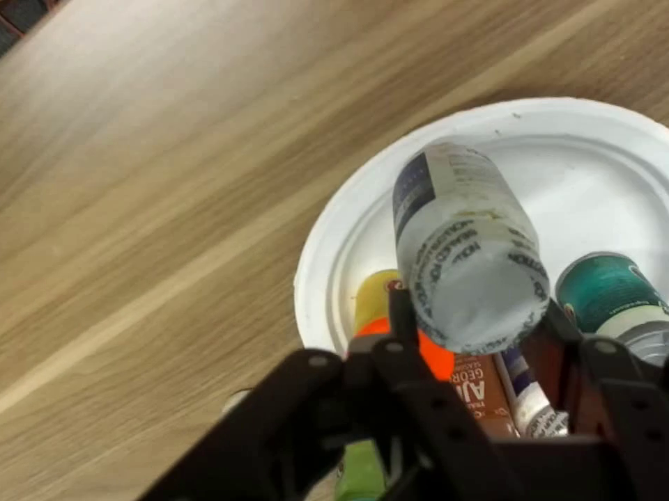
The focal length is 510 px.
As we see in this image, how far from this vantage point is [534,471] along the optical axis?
0.279 feet

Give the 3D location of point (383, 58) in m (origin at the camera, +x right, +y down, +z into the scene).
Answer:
(0.021, -0.083, 0.218)

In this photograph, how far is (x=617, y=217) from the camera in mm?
247

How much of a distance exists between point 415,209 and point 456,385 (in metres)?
0.12

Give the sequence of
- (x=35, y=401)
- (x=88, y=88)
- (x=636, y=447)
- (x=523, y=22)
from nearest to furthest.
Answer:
(x=636, y=447) → (x=523, y=22) → (x=88, y=88) → (x=35, y=401)

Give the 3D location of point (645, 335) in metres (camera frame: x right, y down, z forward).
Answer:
(0.133, 0.037, 0.208)

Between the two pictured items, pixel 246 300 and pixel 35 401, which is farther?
pixel 35 401

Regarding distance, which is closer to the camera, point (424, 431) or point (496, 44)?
point (424, 431)

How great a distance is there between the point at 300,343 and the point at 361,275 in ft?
0.20

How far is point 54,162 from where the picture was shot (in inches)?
9.88

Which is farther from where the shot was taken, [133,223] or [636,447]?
[133,223]

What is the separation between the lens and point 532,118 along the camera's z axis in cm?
20.6

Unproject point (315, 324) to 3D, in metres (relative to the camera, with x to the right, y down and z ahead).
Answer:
(-0.010, 0.039, 0.269)

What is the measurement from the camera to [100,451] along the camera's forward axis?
35.6cm

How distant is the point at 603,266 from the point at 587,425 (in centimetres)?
16.8

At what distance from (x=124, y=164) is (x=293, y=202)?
80 mm

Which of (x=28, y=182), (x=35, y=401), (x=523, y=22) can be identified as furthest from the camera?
(x=35, y=401)

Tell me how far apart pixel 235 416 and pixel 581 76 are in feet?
0.67

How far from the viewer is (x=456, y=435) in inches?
3.39

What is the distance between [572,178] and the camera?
0.24 m

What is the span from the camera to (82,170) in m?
0.25

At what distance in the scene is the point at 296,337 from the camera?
0.30 meters

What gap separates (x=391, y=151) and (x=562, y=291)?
12.5 cm
